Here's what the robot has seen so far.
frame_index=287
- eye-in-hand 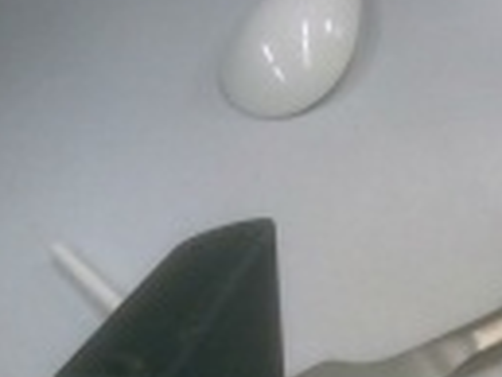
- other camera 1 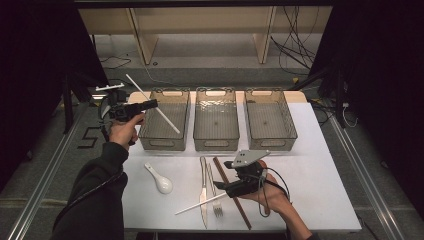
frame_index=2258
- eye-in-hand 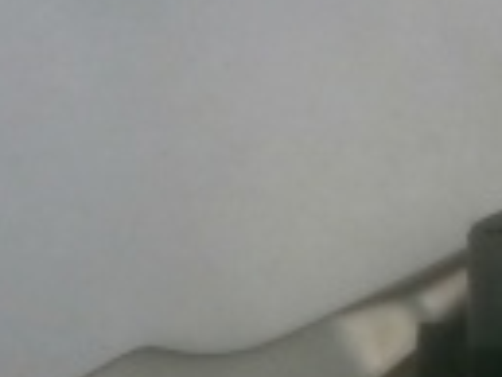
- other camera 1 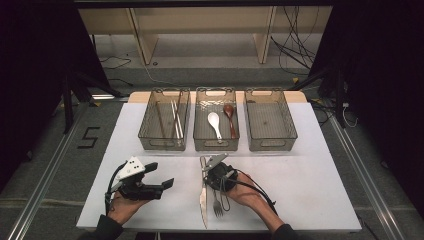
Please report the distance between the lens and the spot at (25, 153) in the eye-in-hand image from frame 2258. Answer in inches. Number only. 5.2
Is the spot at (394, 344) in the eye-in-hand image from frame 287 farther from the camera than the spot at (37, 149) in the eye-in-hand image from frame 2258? Yes.
